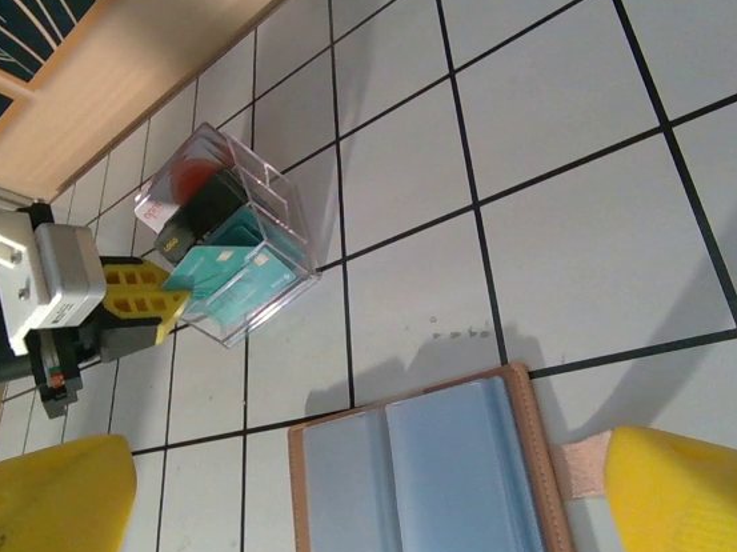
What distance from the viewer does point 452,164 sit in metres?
0.321

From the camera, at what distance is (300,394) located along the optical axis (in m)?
0.347

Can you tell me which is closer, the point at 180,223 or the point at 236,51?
the point at 180,223

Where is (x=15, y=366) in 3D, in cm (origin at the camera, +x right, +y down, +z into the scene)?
(-20.0, 5.1, 29.1)

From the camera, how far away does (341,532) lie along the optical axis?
0.290 m

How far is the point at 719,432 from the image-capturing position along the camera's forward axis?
0.669 feet

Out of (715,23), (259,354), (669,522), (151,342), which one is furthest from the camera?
(259,354)

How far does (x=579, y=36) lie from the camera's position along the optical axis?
28.9 cm

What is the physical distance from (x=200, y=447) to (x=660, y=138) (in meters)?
0.361

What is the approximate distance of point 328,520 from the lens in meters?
0.298

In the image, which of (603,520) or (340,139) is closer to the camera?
(603,520)

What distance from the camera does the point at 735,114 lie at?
23.0cm

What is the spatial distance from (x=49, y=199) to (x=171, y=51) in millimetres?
416

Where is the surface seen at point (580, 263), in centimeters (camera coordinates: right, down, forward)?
(10.2, -0.6, 25.5)

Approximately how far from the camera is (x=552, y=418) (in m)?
0.244

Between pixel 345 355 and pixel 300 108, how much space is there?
222mm

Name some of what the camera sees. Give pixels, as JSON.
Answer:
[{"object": "clear box", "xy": [241, 240]}]

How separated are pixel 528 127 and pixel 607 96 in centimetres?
4.2
